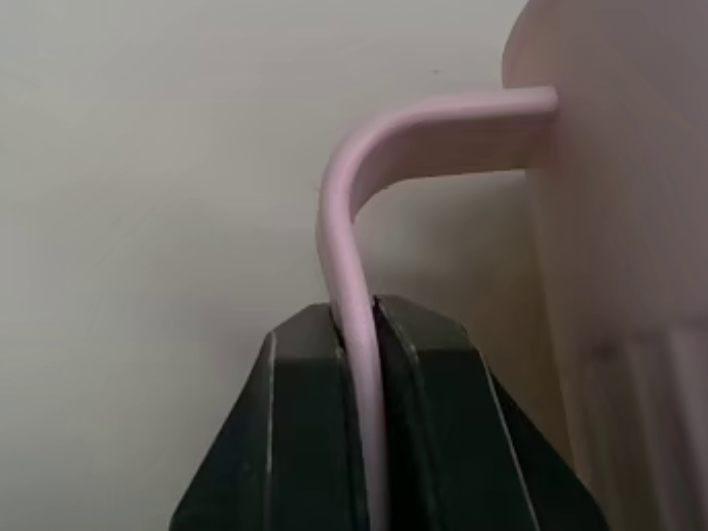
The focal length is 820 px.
distance from camera to pixel x=488, y=439, in cm? Format: JSON
=> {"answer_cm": 6.6}
Determine the additional camera distance of pixel x=408, y=171 over pixel x=404, y=429. Answer in cm. Format: JSON
=> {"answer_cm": 2.8}
what is distance of pixel x=344, y=466 to the camera
Answer in cm. Format: JSON
=> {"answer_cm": 6.2}
